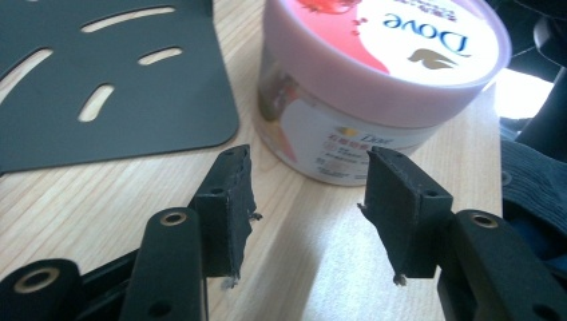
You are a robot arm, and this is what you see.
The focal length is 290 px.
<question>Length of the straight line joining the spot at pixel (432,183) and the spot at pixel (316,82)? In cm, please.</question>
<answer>~5.1 cm</answer>
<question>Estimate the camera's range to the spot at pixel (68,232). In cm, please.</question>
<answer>~11.1 cm</answer>
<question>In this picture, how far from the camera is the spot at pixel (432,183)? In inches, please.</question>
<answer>~3.0 in</answer>
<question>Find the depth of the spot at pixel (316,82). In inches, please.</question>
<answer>~4.0 in</answer>
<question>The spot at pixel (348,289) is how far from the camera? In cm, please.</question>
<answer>~12.2 cm</answer>
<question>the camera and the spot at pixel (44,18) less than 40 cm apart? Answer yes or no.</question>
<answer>yes</answer>
